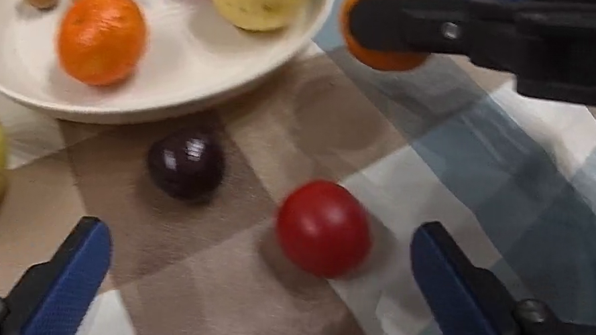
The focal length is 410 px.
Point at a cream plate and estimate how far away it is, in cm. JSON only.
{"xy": [197, 59], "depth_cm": 19.1}
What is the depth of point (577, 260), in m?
0.133
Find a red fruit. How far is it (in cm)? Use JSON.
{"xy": [324, 232], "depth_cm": 11.4}
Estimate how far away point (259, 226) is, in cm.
14.3
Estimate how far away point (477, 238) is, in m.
0.143
